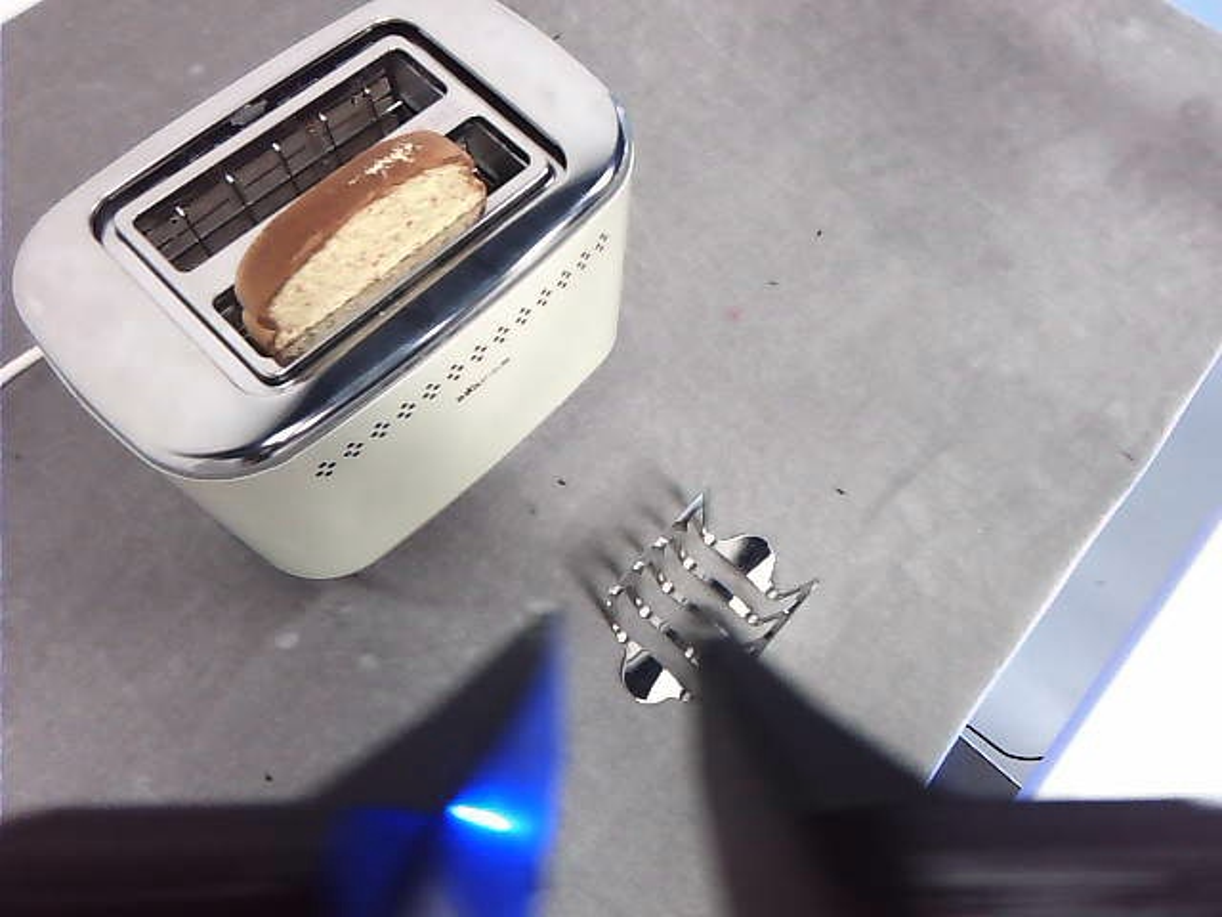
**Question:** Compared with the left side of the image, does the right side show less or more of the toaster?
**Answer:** Less.

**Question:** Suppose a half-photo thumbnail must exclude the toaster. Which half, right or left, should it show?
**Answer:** Right.

